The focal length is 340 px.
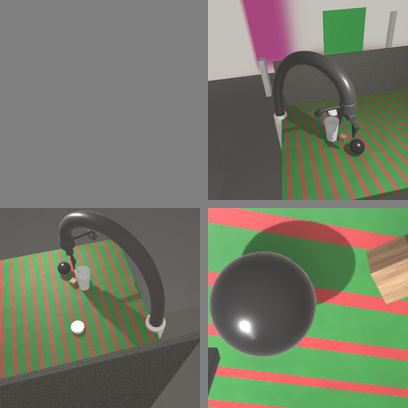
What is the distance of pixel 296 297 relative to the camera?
0.207 meters

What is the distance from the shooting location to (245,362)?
32.6cm

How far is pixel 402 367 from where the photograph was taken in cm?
32.2

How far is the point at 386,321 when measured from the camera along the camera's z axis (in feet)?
0.940

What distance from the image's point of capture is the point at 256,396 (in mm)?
358

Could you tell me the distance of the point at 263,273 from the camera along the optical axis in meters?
0.203

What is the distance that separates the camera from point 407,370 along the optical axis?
325 millimetres

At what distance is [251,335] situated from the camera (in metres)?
0.203

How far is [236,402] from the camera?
36.5 centimetres
